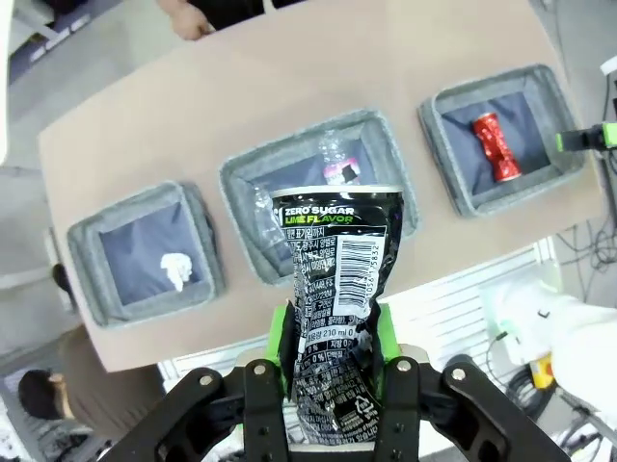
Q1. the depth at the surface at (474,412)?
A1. Roughly 0.086m.

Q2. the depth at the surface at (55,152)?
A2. Roughly 0.639m.

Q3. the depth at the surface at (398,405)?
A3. Roughly 0.093m.

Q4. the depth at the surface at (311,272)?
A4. Roughly 0.123m.

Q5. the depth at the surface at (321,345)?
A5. Roughly 0.132m.

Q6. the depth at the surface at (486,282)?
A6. Roughly 0.761m.

